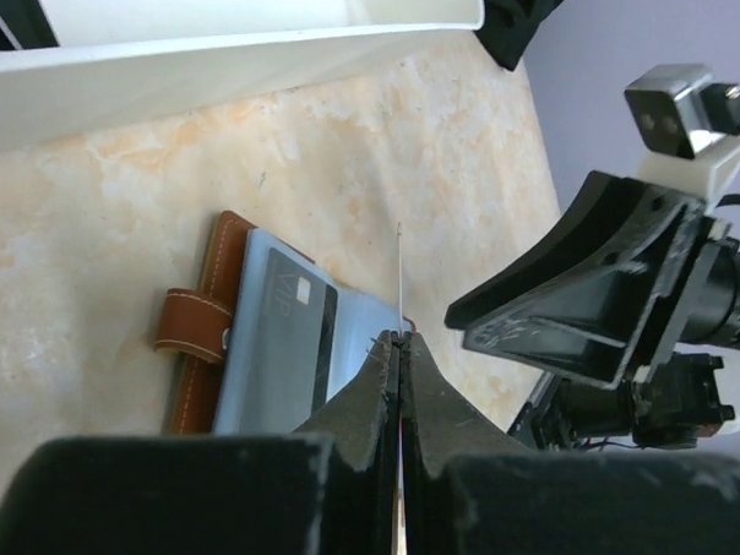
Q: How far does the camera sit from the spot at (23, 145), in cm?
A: Roughly 15.8 centimeters
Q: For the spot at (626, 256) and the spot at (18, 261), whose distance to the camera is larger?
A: The spot at (626, 256)
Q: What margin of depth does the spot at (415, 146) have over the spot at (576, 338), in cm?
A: Roughly 12.8 centimeters
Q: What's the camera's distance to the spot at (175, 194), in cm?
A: Roughly 20.6 centimeters
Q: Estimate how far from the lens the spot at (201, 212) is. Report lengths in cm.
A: Roughly 21.5 centimeters
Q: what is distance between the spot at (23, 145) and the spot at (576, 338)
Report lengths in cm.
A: Roughly 23.7 centimeters
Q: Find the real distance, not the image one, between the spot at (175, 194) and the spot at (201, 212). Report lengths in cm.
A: Roughly 1.3 centimeters
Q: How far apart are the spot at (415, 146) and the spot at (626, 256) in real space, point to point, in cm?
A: Roughly 19.8 centimeters
